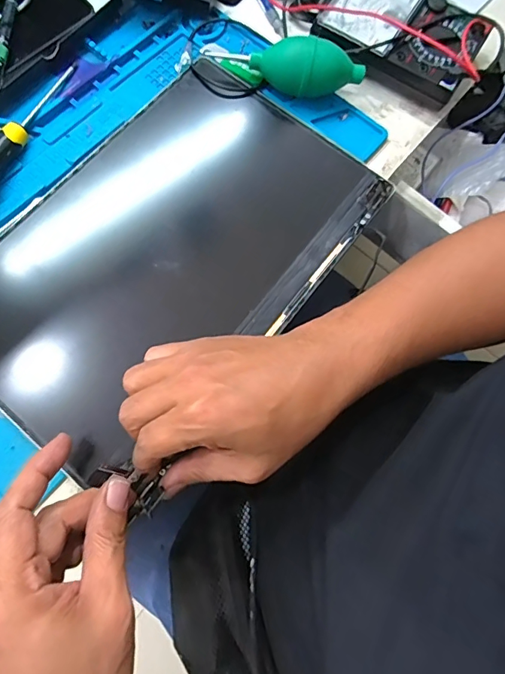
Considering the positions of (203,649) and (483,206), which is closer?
(203,649)

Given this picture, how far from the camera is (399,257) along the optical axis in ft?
1.674

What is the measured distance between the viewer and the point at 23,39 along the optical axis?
0.357 metres

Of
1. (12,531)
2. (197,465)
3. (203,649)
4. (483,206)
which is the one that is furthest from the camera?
(483,206)

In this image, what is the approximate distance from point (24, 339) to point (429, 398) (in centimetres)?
108.1

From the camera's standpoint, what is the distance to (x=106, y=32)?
39.0 cm

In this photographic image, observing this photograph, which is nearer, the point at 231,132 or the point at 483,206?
the point at 483,206

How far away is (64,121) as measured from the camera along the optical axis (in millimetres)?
360

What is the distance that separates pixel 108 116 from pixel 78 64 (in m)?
0.080

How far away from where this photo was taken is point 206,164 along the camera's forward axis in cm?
104.8

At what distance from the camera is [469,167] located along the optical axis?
48.3 centimetres

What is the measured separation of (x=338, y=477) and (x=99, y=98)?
15.15 inches

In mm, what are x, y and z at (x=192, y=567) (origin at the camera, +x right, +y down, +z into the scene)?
(-59, 211, 423)

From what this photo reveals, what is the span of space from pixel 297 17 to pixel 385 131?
6.38 inches

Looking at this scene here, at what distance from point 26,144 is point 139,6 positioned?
0.664 feet

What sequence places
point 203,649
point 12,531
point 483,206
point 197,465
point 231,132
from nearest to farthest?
point 12,531
point 197,465
point 203,649
point 483,206
point 231,132

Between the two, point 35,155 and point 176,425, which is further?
point 35,155

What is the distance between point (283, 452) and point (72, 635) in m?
0.140

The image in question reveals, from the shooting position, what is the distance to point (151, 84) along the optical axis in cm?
39.0

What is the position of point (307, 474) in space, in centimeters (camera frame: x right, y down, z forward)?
(4.0, 10.6, 36.3)

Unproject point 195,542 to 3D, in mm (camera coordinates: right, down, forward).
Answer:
(-57, 191, 428)

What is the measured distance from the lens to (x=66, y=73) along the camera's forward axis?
371 millimetres

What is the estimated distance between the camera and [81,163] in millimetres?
352
